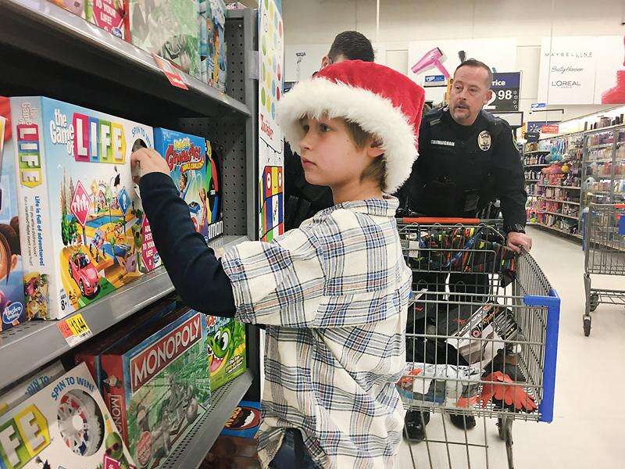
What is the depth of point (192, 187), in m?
1.391
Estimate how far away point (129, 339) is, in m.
1.153
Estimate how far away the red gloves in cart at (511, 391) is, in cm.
159.0
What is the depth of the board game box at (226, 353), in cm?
170.9
